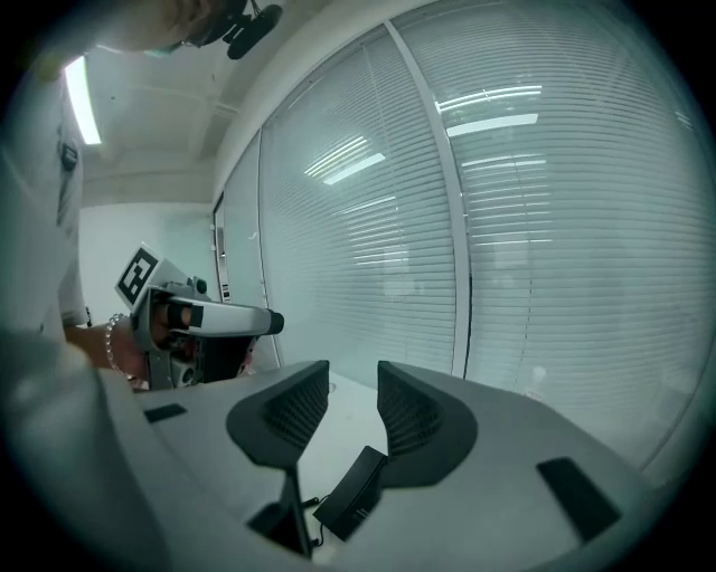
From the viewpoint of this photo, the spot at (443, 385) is 69 mm away.
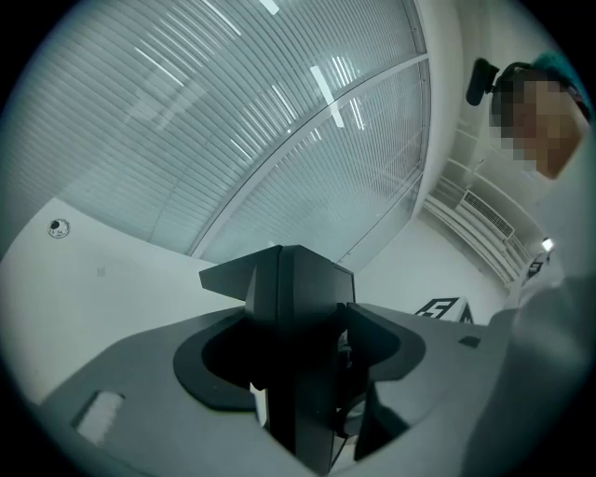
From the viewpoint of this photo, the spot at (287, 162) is 474 mm away.
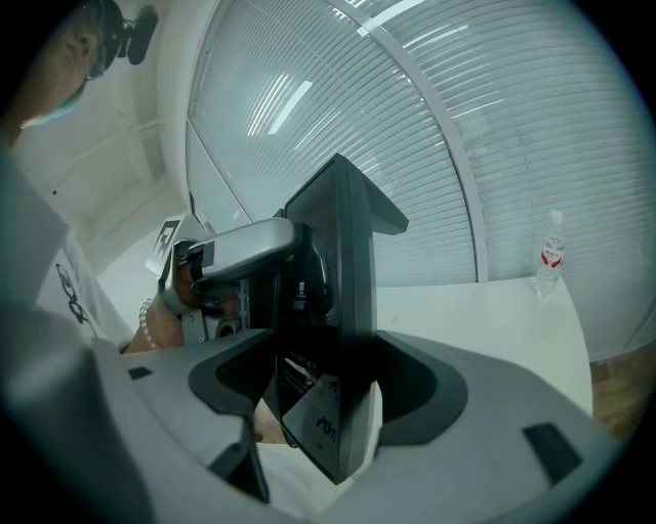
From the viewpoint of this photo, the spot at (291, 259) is 123 mm away.
